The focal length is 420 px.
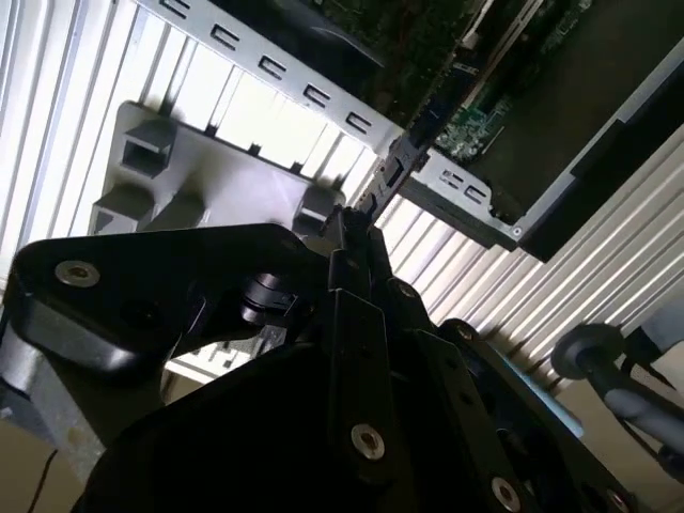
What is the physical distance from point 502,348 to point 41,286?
1.580 feet

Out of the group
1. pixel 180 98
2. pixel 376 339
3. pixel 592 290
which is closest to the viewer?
pixel 376 339

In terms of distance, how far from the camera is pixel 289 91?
18.6cm

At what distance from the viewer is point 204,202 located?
0.386 metres

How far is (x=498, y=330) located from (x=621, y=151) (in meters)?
0.296

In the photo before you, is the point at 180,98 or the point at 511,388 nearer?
the point at 511,388

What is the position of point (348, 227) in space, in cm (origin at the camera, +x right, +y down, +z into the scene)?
(0.3, -1.0, 14.7)

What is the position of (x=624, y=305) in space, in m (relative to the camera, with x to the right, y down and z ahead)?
(0.311, 0.054, 0.458)

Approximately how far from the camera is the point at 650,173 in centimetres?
38.1

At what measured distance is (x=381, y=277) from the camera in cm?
13.1

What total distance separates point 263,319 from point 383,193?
0.071 meters

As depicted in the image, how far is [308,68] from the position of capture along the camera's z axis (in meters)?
0.182

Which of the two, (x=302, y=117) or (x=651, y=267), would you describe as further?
(x=651, y=267)

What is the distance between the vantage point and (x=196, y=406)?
6.4 cm

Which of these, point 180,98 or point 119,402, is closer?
point 119,402

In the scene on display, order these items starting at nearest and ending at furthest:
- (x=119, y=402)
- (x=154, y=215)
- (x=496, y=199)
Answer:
(x=119, y=402), (x=496, y=199), (x=154, y=215)

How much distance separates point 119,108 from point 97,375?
0.346 m

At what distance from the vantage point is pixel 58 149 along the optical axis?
366mm

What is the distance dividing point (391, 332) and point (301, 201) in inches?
10.79

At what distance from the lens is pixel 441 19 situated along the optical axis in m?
0.312

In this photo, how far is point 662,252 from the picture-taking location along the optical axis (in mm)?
425

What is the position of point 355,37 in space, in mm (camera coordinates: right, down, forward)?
(7, -99, 192)

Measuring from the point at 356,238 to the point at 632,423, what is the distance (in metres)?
0.453
